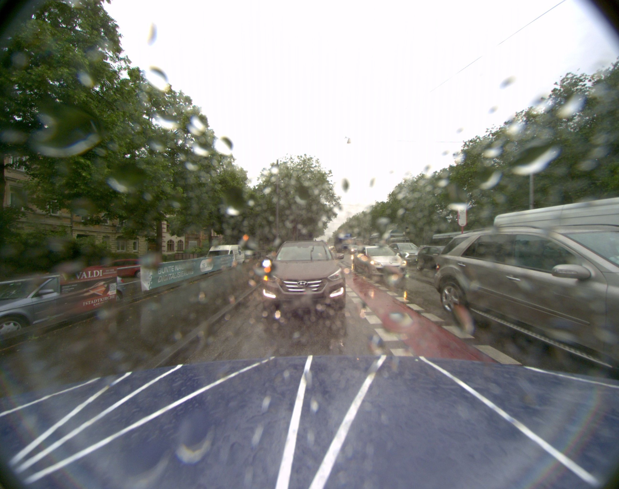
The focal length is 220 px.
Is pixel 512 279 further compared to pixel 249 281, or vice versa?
pixel 249 281

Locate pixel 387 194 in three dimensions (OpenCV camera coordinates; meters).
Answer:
(27.07, -18.32, 76.36)

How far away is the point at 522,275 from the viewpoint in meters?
3.10

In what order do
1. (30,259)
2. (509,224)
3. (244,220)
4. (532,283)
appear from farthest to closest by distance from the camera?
1. (244,220)
2. (30,259)
3. (509,224)
4. (532,283)

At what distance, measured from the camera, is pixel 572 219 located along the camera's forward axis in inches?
197

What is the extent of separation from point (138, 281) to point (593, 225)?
10.8m

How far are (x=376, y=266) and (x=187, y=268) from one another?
7.61 metres

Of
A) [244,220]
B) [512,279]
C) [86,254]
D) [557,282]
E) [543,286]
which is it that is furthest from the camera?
[244,220]

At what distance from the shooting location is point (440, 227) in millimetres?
61017

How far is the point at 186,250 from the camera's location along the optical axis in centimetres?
4483

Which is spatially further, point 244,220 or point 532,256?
point 244,220

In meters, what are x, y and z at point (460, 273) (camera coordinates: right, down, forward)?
(2.88, 0.51, 4.19)

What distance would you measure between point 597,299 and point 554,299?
1.03ft

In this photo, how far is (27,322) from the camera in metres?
4.96

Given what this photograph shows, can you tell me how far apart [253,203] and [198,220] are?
46.6 feet

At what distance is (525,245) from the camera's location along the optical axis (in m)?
3.15

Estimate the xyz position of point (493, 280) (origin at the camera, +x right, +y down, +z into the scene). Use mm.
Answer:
(2865, 520, 3415)

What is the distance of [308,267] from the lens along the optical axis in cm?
530

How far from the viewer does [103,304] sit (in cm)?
480

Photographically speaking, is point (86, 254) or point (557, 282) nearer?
point (557, 282)

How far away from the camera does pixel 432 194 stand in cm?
5418

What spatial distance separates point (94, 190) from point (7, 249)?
4.97 meters

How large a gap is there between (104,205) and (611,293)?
43.9 feet
